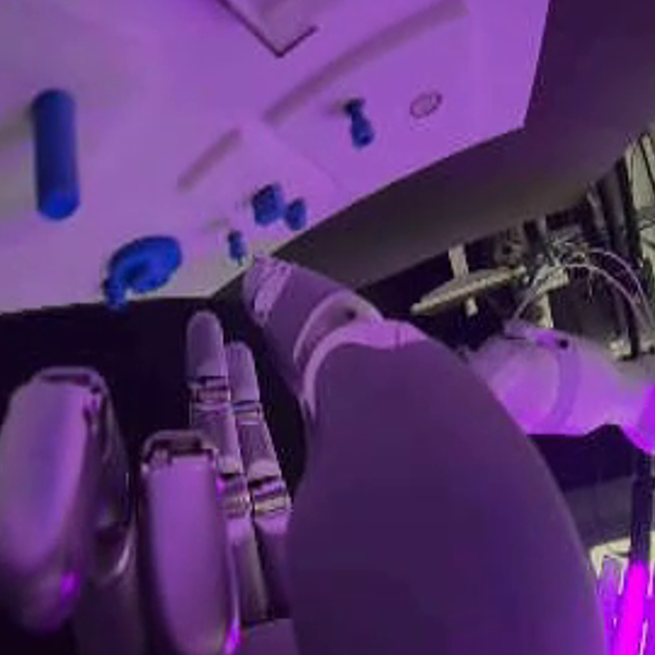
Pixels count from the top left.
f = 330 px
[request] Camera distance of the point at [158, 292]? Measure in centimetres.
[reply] About 34.0 cm
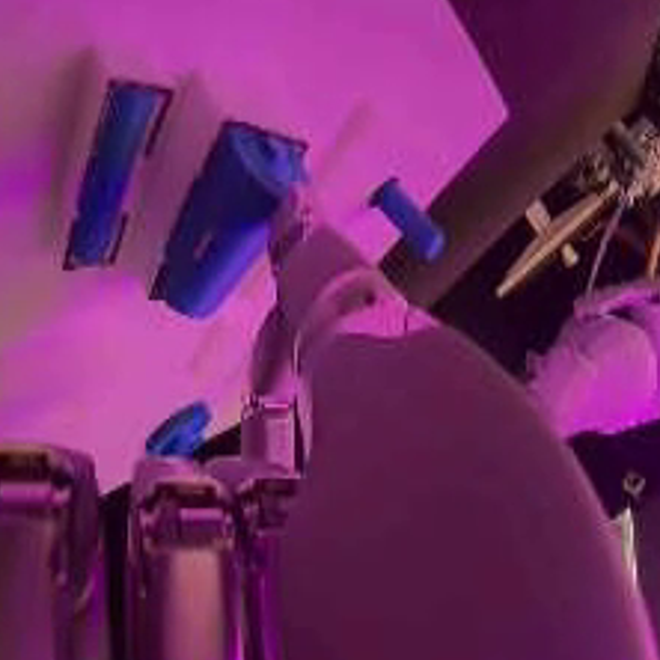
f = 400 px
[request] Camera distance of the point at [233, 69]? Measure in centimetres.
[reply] About 12.2 cm
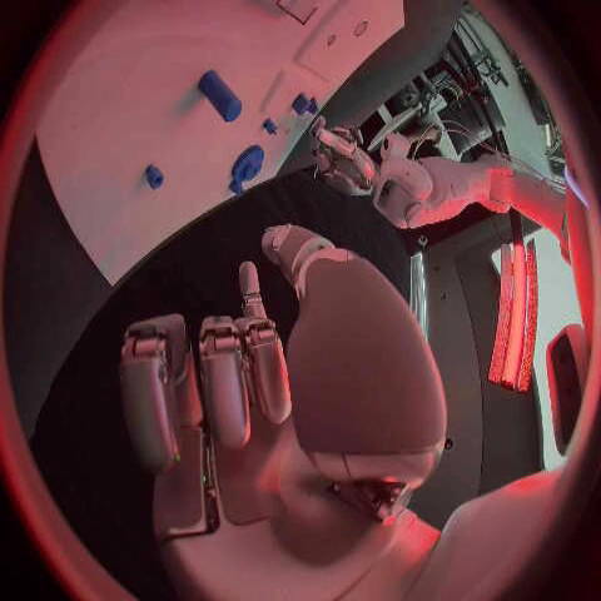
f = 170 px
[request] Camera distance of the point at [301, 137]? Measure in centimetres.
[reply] About 30.0 cm
